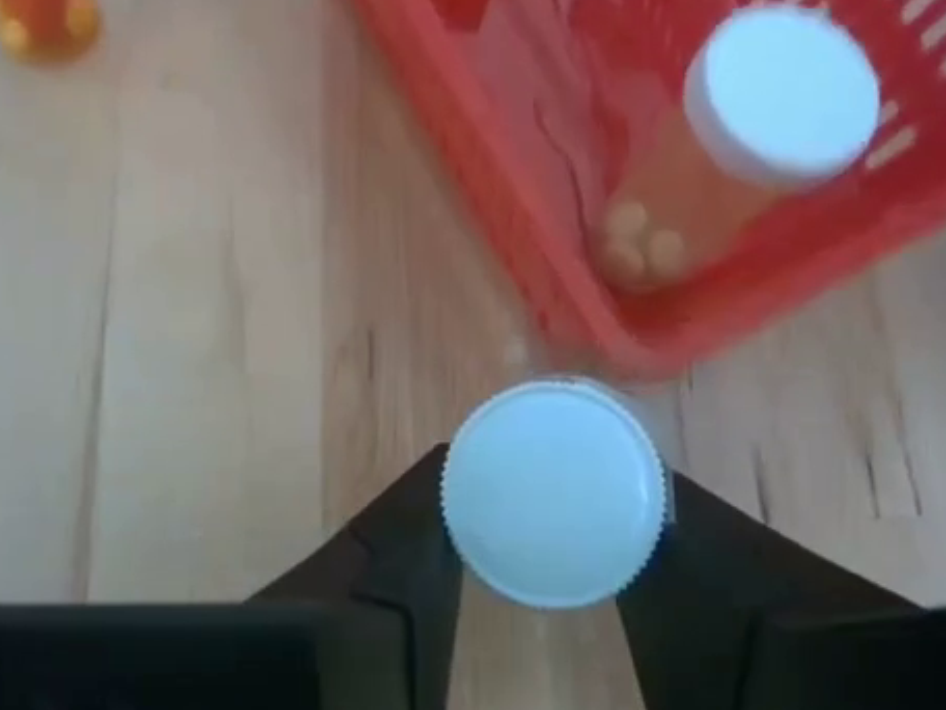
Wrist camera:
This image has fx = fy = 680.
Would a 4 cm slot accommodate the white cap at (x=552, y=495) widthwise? Yes.
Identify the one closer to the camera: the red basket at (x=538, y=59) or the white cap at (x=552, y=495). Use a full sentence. Measured from the camera, the closer of the red basket at (x=538, y=59) and the white cap at (x=552, y=495) is the white cap.
